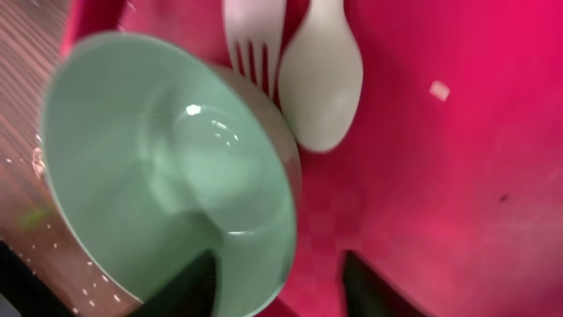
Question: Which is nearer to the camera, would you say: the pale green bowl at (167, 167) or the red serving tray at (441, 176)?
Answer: The red serving tray

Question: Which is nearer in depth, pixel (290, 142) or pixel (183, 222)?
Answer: Pixel (290, 142)

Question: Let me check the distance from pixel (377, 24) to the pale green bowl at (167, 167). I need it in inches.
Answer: 4.8 inches

